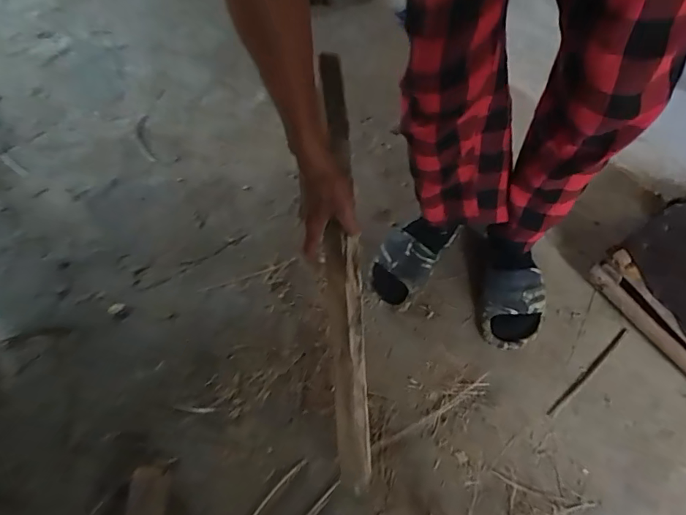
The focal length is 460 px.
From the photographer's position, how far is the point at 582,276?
986 millimetres

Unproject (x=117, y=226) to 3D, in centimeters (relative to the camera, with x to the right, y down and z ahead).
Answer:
(-55.7, -7.7, 113.7)

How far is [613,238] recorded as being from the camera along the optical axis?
102.5 cm

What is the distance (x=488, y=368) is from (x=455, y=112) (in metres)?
0.503

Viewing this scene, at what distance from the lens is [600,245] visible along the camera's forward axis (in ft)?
3.343

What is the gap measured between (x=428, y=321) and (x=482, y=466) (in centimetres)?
28.2

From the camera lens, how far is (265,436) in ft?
2.807

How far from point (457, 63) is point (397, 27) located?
1.066 metres

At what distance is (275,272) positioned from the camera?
101.6 centimetres

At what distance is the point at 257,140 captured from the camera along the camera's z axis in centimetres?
121.4

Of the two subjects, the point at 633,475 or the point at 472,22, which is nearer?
the point at 472,22

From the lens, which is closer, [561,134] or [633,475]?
[561,134]

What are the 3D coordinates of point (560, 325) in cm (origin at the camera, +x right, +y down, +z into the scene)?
(44.4, 13.8, 94.0)

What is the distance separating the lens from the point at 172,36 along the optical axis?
5.168ft

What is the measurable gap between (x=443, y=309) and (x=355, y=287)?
0.346m

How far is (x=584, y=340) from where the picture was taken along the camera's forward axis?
3.026 feet

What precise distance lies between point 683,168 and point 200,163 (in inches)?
44.91

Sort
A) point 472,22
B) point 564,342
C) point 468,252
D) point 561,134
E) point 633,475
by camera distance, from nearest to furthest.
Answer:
point 472,22
point 561,134
point 633,475
point 564,342
point 468,252

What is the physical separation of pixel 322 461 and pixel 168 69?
1288 mm

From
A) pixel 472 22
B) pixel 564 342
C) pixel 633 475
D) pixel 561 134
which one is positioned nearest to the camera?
pixel 472 22

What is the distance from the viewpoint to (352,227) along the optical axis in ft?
2.080

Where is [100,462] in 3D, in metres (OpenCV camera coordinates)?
(-0.446, 0.377, 0.847)
